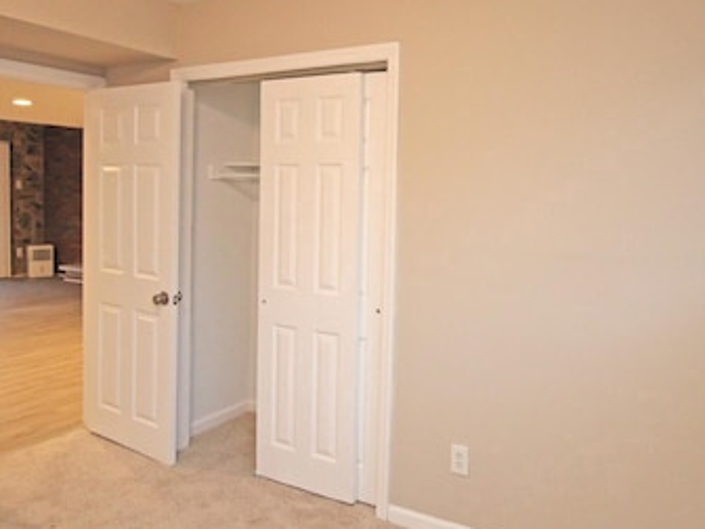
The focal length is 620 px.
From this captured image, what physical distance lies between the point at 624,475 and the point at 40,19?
3.10 metres

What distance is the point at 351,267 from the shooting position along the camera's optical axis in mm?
2975

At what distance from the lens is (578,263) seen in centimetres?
234

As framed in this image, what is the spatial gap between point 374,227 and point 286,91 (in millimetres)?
826

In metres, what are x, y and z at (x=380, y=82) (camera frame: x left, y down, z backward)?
(-0.14, -0.84, -2.81)

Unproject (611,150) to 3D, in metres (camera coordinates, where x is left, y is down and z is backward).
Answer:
(-0.97, -0.43, -2.24)

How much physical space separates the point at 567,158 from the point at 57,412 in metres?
3.61

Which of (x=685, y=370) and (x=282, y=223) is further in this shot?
(x=282, y=223)

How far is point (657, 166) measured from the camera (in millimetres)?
2160

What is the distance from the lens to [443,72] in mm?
2577

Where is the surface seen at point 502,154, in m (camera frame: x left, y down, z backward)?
(-0.62, -0.45, -2.47)

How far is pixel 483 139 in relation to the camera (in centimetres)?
251

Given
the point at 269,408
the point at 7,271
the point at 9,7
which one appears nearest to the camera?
the point at 9,7

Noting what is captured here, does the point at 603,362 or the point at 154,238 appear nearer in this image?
the point at 603,362

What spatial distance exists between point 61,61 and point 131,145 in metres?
0.64

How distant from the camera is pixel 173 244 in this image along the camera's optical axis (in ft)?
11.2

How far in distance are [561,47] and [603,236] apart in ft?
2.43

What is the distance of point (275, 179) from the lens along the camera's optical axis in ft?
10.4

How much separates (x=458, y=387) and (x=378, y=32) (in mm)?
1602

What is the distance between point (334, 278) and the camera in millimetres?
3035

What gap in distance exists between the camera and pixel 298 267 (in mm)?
3141

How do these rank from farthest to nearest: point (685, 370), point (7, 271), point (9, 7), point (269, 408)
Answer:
1. point (7, 271)
2. point (269, 408)
3. point (9, 7)
4. point (685, 370)

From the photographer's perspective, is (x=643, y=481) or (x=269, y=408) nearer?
(x=643, y=481)
